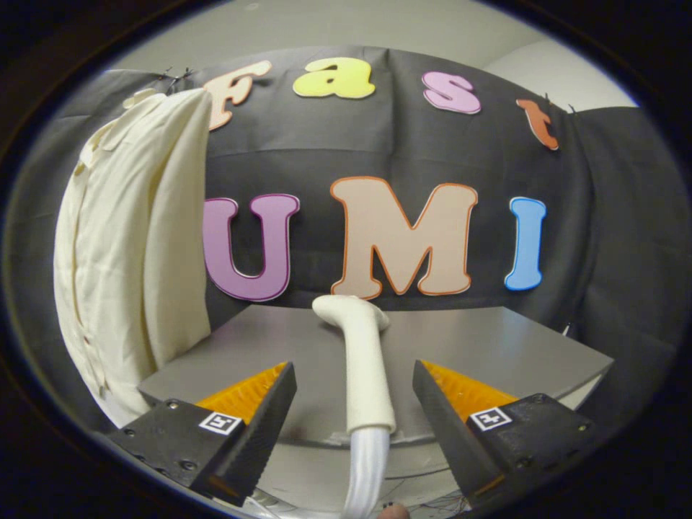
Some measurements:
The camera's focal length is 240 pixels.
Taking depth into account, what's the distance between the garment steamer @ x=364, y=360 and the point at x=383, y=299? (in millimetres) Straight line: 373 millimetres.
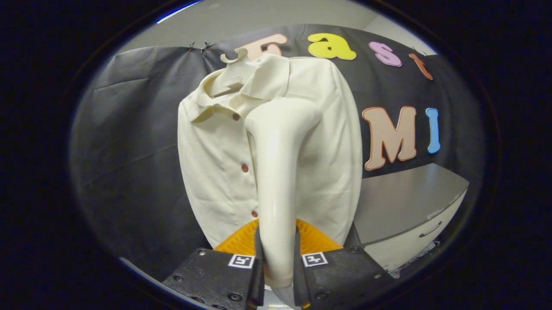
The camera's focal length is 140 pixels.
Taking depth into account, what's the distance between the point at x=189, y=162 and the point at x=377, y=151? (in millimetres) Straight line: 680 millimetres.
